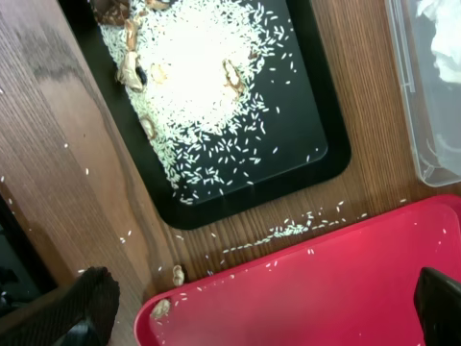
- how far sideways is the red tray seen at (322, 293) from the tool tip
(A) 7 centimeters to the right (B) 7 centimeters to the left
- A
- how far sideways is the black tray seen at (305, 130) from the tool tip
(A) 4 centimeters to the left (B) 4 centimeters to the right
- B
- Approach-axis distance from fingertips to the red tray seen at (322, 293), please.
(A) 20 centimeters (B) 35 centimeters
- A
